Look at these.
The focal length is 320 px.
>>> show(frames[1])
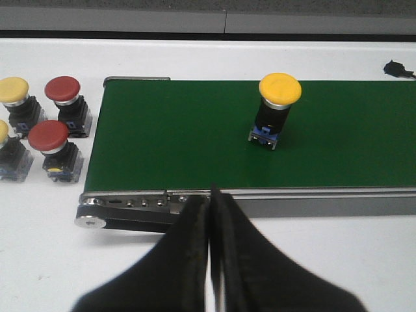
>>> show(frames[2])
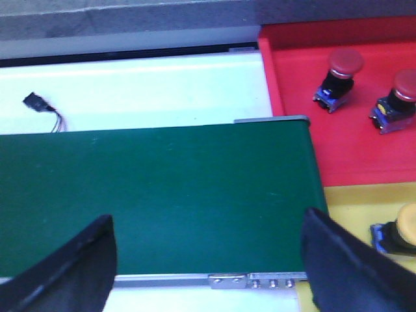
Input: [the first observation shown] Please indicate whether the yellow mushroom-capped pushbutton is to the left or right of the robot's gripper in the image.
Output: Left
